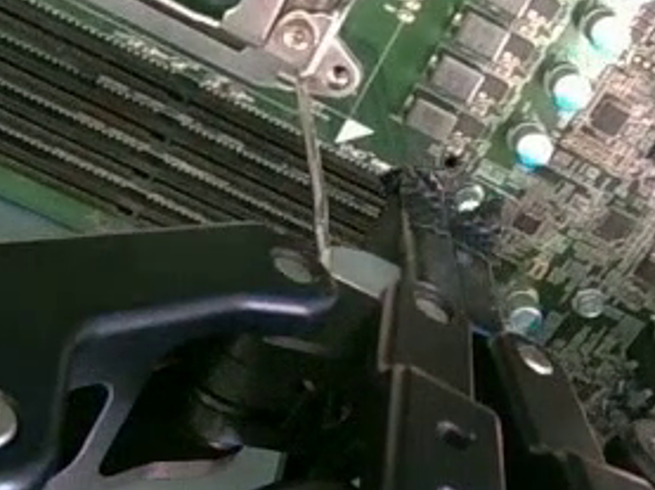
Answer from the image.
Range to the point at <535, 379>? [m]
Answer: Roughly 0.116 m from the viewpoint.
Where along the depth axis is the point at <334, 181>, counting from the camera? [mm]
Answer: 217 mm from the camera.
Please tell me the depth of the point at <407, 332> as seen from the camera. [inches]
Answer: Looks like 4.3 in.
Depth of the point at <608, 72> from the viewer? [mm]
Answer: Around 207 mm.
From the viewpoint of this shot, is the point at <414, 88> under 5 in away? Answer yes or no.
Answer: no
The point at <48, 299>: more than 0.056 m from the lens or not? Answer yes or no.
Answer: yes
